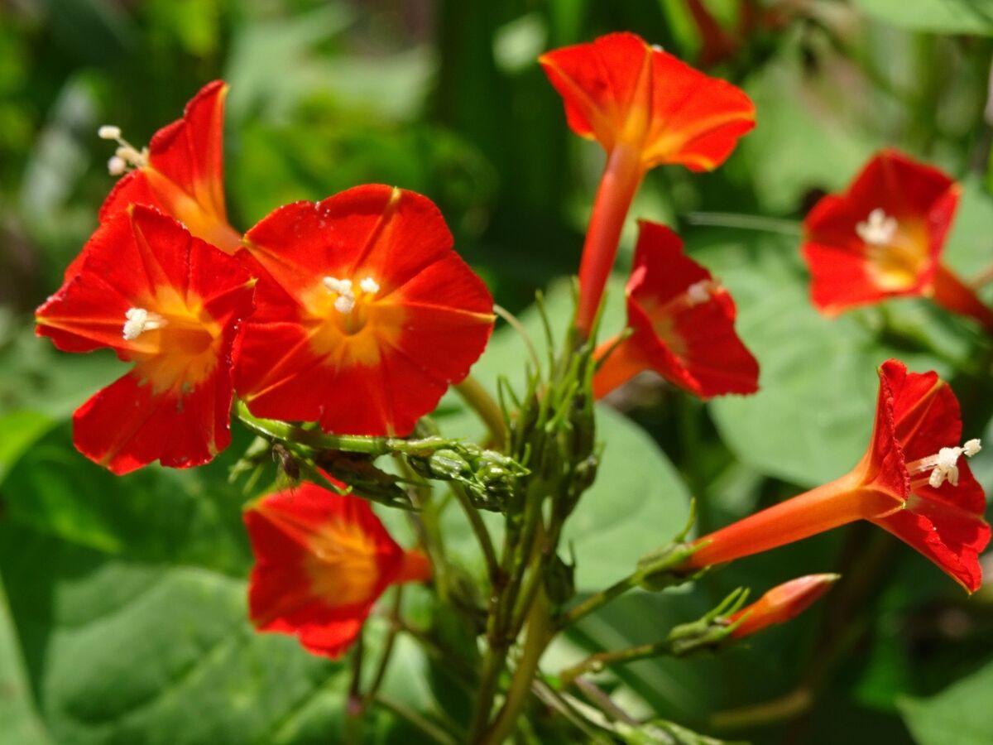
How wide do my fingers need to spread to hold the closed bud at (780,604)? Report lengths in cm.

0.3 cm

